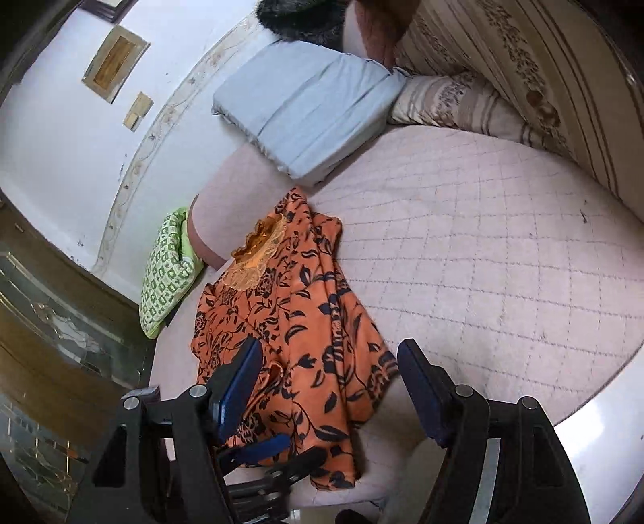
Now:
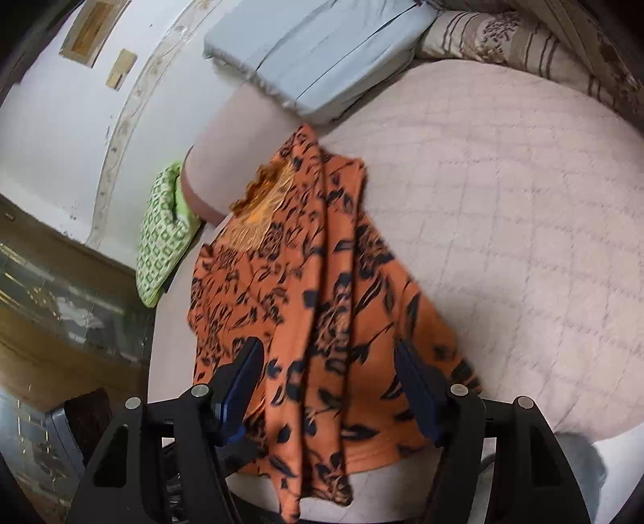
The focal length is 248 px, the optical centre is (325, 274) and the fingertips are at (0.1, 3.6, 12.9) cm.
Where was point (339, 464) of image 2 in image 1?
[327, 462]
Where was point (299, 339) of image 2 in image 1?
[287, 358]
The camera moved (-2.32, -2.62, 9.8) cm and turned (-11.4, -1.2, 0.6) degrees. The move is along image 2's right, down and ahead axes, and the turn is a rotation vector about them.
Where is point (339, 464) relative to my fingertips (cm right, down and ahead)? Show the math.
Same point in image 1: (327, 462)
Lens distortion: too large to triangulate
Depth ≈ 16.1 cm
Right of the camera ≈ 1.1 cm
Down from the camera ≈ 15.7 cm
From the fingertips = (right, down, depth) − fingertips = (1.1, 15.7, 16.1) − (0.1, 3.6, 12.9) = (1.0, 12.1, 3.2) cm
Between the fingers? no
